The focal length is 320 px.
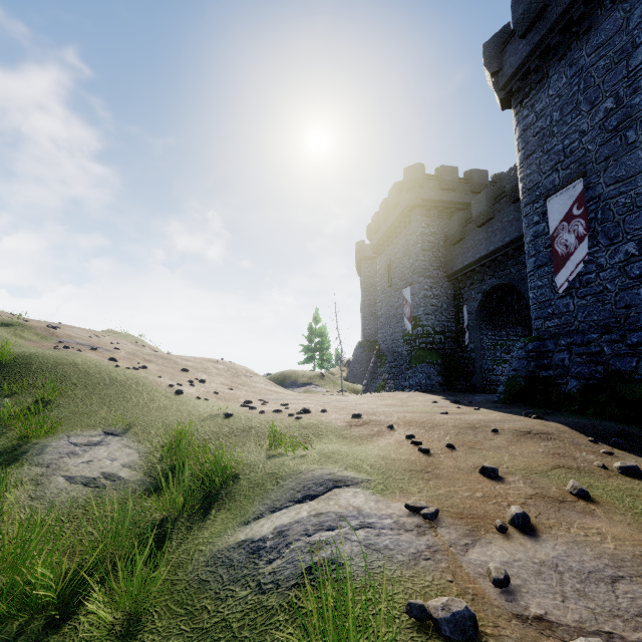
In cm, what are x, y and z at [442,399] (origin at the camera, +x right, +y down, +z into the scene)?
(545, 352, 1435)

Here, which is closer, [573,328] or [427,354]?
[573,328]

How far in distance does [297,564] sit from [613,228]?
13.1 metres

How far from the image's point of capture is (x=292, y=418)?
8.71 meters

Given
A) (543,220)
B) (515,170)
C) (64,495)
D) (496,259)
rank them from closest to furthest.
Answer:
1. (64,495)
2. (543,220)
3. (515,170)
4. (496,259)

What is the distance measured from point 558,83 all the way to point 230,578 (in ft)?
59.7

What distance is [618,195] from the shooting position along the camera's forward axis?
33.3 feet

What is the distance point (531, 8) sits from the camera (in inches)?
506

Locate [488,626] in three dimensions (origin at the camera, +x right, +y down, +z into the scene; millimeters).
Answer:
(1274, 2331, 2449)

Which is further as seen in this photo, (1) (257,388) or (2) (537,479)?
(1) (257,388)

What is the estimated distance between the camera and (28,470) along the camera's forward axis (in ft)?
18.7

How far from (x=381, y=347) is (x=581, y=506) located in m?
27.7

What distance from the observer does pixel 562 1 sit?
11898 mm

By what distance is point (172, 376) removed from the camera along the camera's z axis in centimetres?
1302

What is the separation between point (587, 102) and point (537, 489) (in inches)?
536

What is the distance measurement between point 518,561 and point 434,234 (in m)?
24.5

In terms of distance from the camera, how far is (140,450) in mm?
6801

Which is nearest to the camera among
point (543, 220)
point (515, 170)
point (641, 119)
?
point (641, 119)

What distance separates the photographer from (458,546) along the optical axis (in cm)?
337

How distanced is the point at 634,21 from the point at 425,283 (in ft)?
51.5

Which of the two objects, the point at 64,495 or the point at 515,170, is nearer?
the point at 64,495

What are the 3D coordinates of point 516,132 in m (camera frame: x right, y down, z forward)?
(8.93, -8.61, 14.69)

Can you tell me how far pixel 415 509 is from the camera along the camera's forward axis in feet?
13.1
